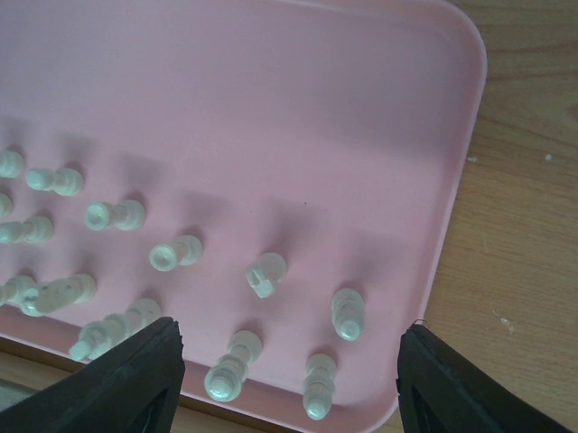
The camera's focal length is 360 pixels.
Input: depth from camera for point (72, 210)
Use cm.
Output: 20.1
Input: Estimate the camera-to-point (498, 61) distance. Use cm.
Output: 17.4
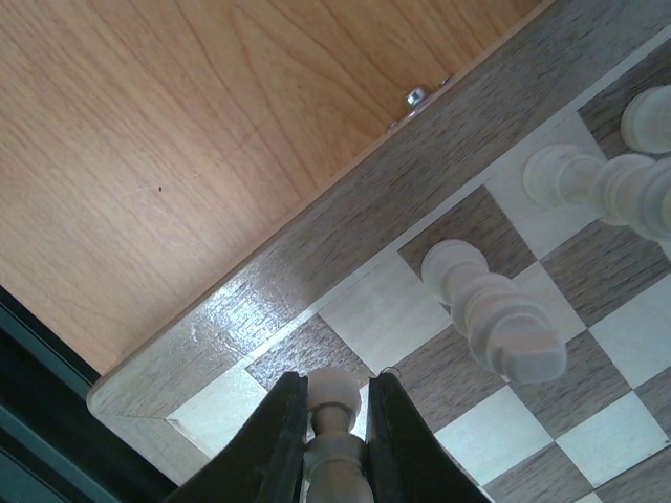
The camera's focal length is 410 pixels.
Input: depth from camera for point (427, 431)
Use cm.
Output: 6.6
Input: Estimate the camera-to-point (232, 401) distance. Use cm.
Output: 13.5
